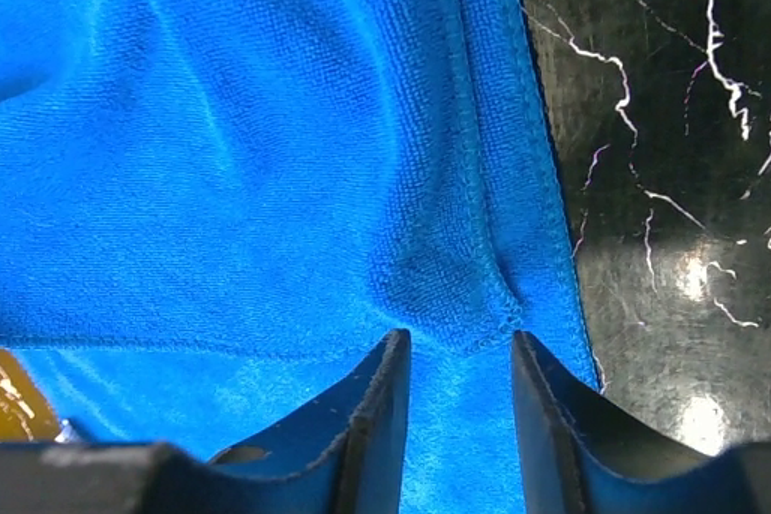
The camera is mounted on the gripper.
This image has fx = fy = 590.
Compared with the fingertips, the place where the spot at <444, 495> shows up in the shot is lower.
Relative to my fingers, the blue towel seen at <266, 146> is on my left.
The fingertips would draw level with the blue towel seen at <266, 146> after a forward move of 5.9 cm.
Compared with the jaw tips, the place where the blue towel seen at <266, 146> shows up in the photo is higher.
